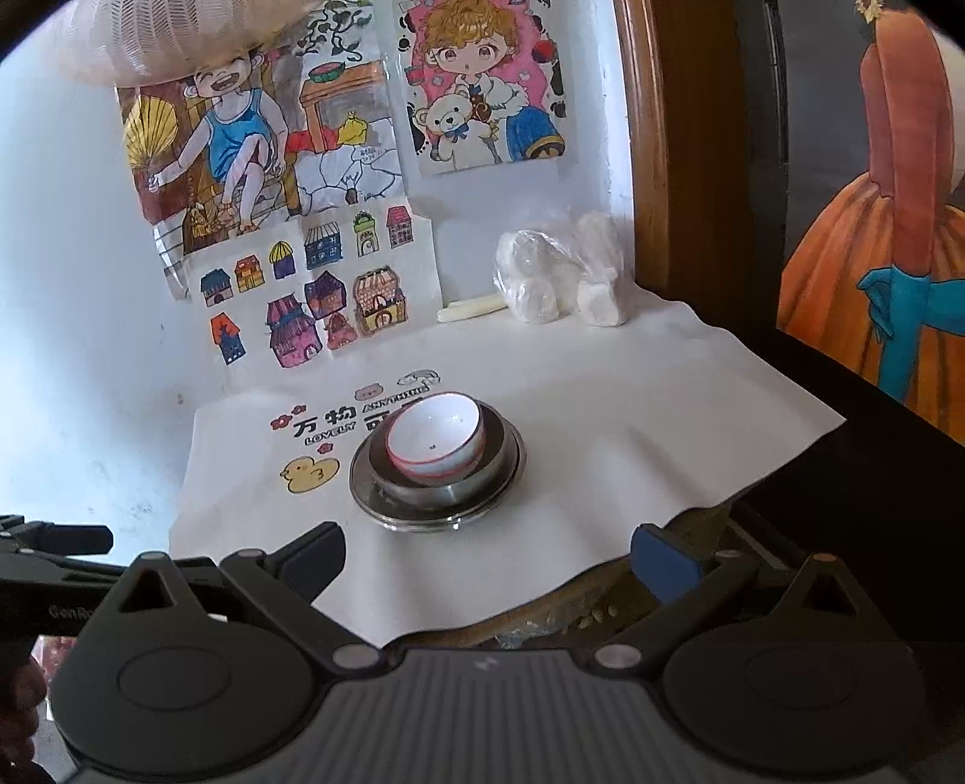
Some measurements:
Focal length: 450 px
**Question:** What's the spatial distance between the bowl at pixel <437, 439> and the white cloth at pixel <645, 420>, in inches?
**Answer:** Roughly 8.9 in.

**Question:** Is the breadth of the bowl at pixel <437, 439> smaller than 2 in?
**Answer:** No.

**Question:** Report the depth value at the white cloth at pixel <645, 420>. (Unit: inches)
**Answer:** Roughly 18.1 in.

